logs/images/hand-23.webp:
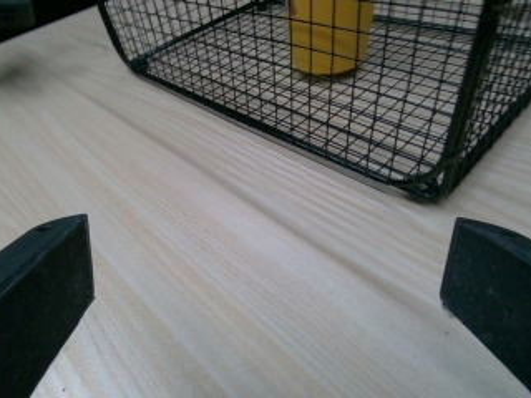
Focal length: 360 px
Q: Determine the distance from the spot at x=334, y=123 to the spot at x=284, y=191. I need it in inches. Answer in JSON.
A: {"result_in": 2.8}
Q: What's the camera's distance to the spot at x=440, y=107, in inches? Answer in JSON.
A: {"result_in": 10.0}
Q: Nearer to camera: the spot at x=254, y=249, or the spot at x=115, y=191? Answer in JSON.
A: {"result": "spot at x=254, y=249"}
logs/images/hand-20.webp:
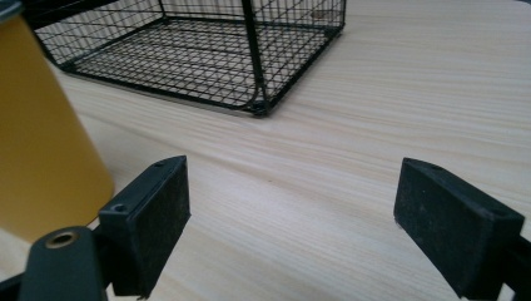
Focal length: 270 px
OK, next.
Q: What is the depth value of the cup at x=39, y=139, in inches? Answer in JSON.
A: {"result_in": 5.1}
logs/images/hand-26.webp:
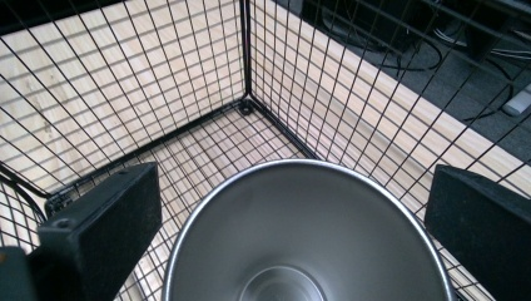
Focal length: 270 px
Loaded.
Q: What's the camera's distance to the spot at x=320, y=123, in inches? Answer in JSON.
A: {"result_in": 10.8}
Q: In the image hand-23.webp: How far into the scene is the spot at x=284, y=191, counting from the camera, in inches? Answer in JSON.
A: {"result_in": 8.4}
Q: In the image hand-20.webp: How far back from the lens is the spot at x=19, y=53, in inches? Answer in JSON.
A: {"result_in": 4.6}
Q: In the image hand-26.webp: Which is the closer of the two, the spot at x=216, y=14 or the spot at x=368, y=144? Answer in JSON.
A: {"result": "spot at x=368, y=144"}
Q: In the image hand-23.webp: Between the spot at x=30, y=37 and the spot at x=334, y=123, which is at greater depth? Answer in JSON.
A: {"result": "spot at x=30, y=37"}
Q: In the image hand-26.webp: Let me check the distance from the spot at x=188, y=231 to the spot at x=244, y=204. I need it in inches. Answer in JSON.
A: {"result_in": 1.3}
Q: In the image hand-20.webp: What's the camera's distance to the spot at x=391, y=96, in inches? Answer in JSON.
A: {"result_in": 9.2}
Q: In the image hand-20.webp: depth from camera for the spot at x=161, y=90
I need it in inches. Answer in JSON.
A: {"result_in": 10.7}
